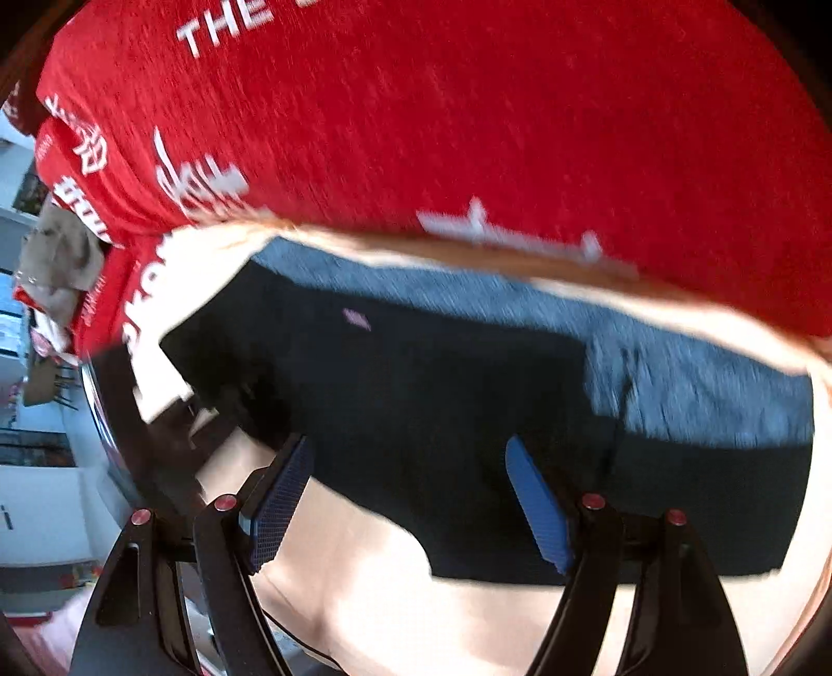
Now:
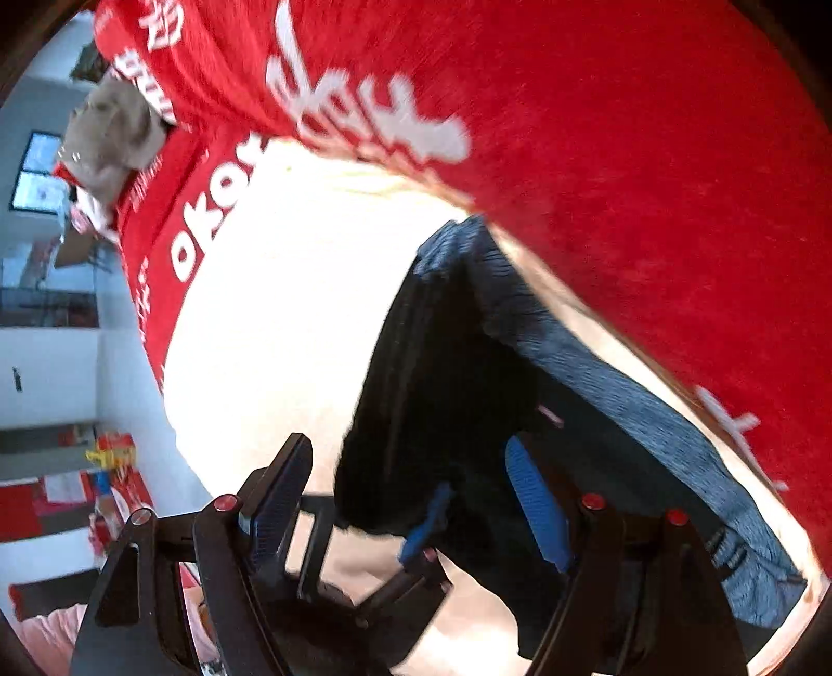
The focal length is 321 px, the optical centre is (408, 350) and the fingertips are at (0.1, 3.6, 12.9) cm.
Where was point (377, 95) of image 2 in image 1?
[204, 168]
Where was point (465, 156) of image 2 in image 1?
[247, 184]
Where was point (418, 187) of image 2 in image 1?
[261, 226]
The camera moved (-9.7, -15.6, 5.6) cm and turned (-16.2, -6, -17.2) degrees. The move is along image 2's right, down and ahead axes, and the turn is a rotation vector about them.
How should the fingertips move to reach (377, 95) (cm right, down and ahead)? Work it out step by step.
Match in image 1: (204, 168)
Lens distortion: too large to triangulate
Depth by eye ≈ 13.0 cm
Right of the camera ≈ -1.7 cm
Down from the camera ≈ -13.6 cm
From the fingertips = (right, down, depth) - fingertips = (-1.7, -13.6, 13.0) - (0.1, 3.6, 12.9) = (-1.8, -17.2, 0.1) cm
Would closing now pinch that exact spot? no
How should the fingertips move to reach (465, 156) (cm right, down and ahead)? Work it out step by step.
Match in image 1: (247, 184)
Lens distortion: too large to triangulate
Depth by eye ≈ 14.7 cm
Right of the camera ≈ 3.0 cm
Down from the camera ≈ -10.4 cm
From the fingertips = (right, down, depth) - fingertips = (3.0, -10.4, 14.7) - (0.1, 3.6, 12.9) = (2.9, -14.0, 1.8) cm
Would closing now pinch that exact spot? no
